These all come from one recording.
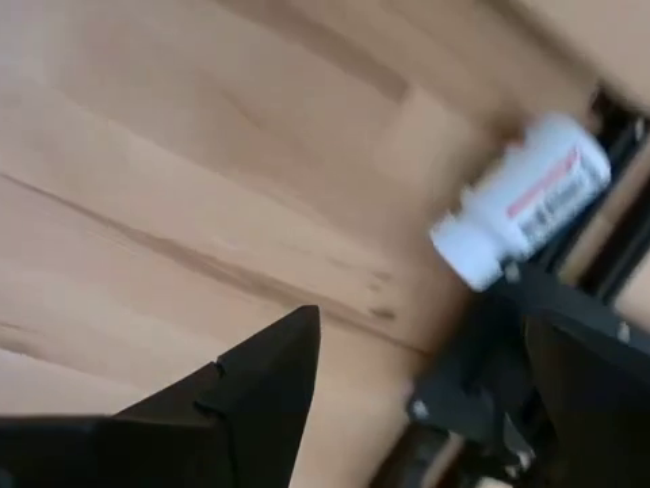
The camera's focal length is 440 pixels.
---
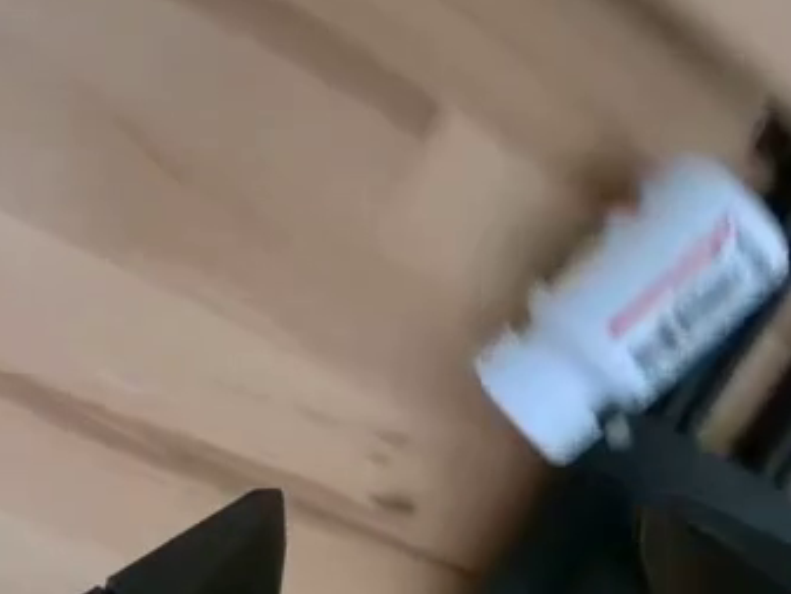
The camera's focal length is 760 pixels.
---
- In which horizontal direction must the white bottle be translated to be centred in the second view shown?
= left
